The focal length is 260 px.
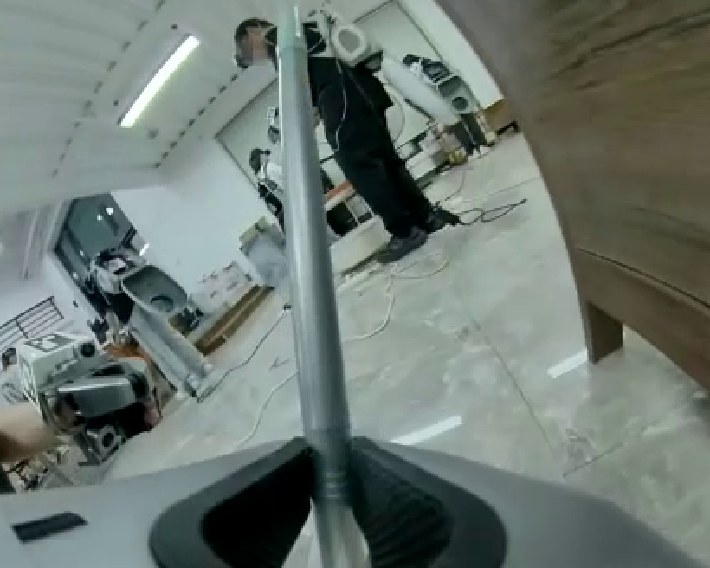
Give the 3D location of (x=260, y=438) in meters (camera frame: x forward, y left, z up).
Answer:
(0.683, 0.282, -0.471)

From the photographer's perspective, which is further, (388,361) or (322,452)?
(388,361)

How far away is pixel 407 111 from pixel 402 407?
420.5 centimetres

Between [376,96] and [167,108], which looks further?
[167,108]

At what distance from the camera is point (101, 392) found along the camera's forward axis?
15.8 cm

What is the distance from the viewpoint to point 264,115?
12.047ft

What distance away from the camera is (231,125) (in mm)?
3714

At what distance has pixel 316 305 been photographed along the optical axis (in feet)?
0.356

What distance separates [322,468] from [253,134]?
473.1 centimetres

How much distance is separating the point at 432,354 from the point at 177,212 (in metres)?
5.106

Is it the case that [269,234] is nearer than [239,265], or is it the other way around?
[269,234]

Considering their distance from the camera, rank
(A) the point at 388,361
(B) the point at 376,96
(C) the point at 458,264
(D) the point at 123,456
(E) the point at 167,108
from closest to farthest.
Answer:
(A) the point at 388,361
(C) the point at 458,264
(B) the point at 376,96
(D) the point at 123,456
(E) the point at 167,108

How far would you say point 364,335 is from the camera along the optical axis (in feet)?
2.922

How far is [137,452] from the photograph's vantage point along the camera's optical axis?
124.0 cm

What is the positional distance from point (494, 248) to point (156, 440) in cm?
209.7

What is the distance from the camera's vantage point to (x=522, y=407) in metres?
0.361

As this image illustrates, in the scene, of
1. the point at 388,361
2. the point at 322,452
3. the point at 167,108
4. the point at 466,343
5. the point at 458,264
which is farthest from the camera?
the point at 167,108

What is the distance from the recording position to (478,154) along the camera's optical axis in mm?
2863

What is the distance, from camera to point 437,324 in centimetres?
69.9

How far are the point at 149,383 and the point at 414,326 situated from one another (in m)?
0.671

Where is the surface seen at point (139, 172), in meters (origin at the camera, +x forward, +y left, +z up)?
(3.290, 3.392, 1.899)

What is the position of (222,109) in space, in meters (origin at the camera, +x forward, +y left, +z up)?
(3.490, 2.011, 2.817)

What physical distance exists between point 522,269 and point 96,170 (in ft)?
15.118
